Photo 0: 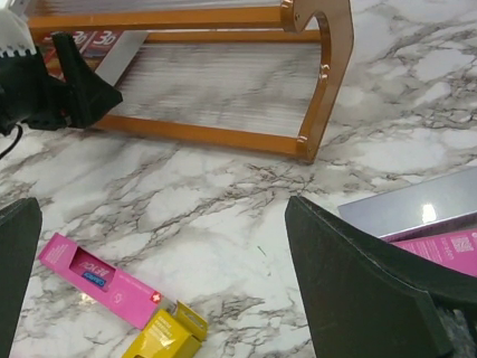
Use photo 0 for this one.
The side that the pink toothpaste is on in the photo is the left.
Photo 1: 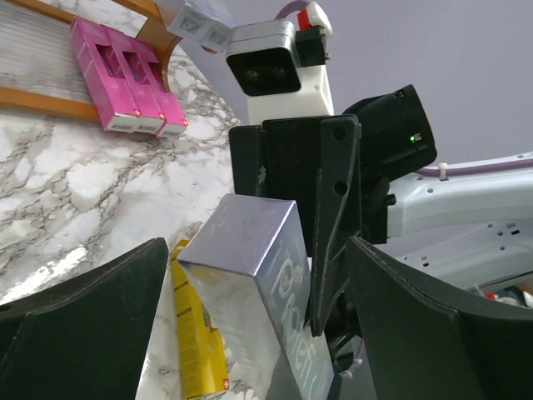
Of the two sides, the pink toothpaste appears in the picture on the left.
